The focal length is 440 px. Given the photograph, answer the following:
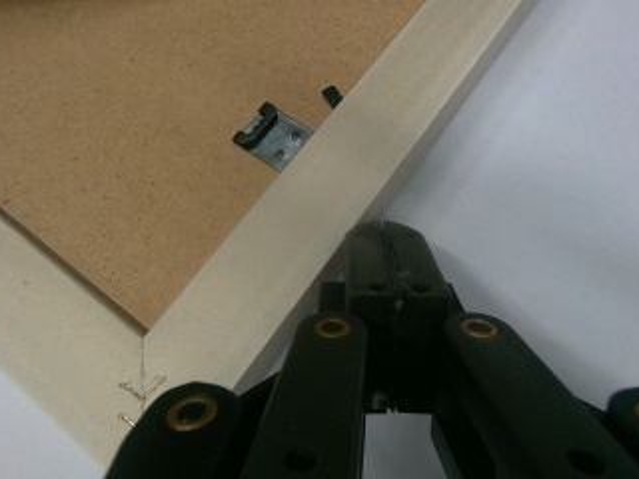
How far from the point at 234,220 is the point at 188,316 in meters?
0.030

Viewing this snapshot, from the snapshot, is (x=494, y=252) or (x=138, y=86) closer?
(x=494, y=252)

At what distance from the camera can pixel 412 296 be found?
7.3 cm

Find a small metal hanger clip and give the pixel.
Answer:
(272, 132)

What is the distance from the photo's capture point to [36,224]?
121 millimetres

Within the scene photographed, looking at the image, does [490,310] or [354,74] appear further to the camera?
[354,74]

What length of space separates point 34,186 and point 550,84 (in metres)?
0.156

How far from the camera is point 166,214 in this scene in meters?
0.122

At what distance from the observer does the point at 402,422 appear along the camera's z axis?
10.0 centimetres

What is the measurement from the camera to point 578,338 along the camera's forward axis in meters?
0.104

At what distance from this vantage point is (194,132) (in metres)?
0.134

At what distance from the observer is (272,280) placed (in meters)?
0.100

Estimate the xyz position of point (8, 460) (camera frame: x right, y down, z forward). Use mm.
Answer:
(-73, 52, 104)

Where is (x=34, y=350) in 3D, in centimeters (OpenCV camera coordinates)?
(-6.3, 2.4, 9.8)

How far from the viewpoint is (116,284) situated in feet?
0.363

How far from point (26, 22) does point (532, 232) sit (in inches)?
7.51

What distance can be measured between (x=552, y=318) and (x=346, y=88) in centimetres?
8.6

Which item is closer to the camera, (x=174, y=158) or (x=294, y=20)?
(x=174, y=158)
